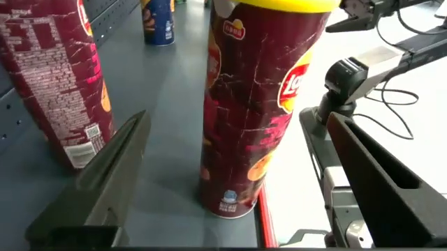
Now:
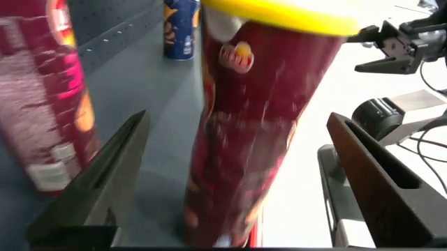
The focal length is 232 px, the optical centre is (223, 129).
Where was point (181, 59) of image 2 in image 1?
[164, 44]
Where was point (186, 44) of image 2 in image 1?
[167, 29]
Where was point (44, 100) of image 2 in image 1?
[74, 86]
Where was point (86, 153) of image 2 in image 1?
[109, 132]
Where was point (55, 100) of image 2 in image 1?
[83, 85]
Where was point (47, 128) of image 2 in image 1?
[78, 111]
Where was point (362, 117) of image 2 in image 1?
[334, 76]
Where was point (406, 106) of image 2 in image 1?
[369, 61]
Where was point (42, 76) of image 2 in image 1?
[72, 65]
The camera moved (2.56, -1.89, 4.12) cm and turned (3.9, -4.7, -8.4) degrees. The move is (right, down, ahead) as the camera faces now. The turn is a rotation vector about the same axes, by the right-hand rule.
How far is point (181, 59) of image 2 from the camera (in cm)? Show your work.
Match in image 1: (164, 44)
Lens distortion: small
Corrected for the turn = (164, 44) rotated by (-3.9, 4.7, 8.4) degrees = (196, 57)
Parallax in x = 196 − 181 = 15 px
Pixels from centre = 196 − 223 = -27 px
Depth = (focal length × move right − pixels from centre × move ahead) ÷ parallax = (232 × 2.56 − (-27) × 4.12) ÷ 15 = (593.92 − (-111.24)) ÷ 15 = 705.16 ÷ 15 = 47.0 cm
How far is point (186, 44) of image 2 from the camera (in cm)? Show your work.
Match in image 1: (167, 29)
Lens distortion: small
Corrected for the turn = (167, 29) rotated by (-3.9, 4.7, 8.4) degrees = (201, 43)
Parallax in x = 201 − 186 = 15 px
Pixels from centre = 201 − 223 = -22 px
Depth = (focal length × move right − pixels from centre × move ahead) ÷ parallax = (232 × 2.56 − (-22) × 4.12) ÷ 15 = (593.92 − (-90.64)) ÷ 15 = 684.56 ÷ 15 = 45.6 cm
